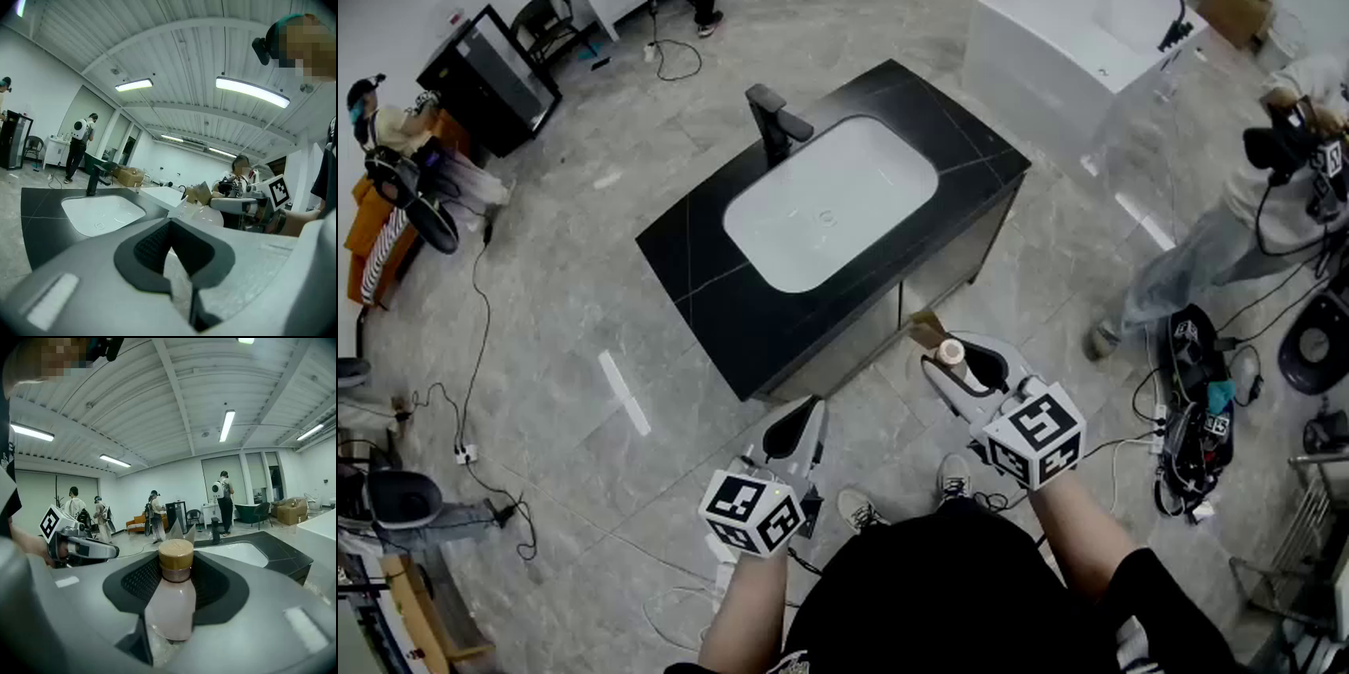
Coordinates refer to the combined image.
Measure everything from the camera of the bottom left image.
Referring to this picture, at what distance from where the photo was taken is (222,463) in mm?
3284

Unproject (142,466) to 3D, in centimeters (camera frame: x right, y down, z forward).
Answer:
(-108.0, -162.7, 399.0)

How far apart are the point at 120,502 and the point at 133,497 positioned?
0.775 metres

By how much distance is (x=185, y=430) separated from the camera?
2.142 m

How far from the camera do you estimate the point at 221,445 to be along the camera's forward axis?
2.909m

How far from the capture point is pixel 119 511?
4590 mm

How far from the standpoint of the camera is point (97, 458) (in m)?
2.760

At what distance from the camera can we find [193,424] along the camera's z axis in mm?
1898

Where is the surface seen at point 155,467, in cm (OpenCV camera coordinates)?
(-55.2, -159.4, 399.2)

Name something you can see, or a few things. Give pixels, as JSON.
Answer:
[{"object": "tan cap", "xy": [175, 556]}, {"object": "pale pink bottle", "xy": [170, 603]}]

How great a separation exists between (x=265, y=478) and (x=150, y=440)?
14.366ft

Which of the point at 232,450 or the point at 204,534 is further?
the point at 232,450

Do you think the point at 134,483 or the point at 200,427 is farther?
the point at 134,483

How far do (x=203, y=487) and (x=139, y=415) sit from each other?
116.60 inches

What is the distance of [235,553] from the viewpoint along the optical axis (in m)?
0.488

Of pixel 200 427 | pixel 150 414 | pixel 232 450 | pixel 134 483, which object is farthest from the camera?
pixel 134 483

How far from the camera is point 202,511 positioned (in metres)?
3.469

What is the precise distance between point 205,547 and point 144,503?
385.4 cm
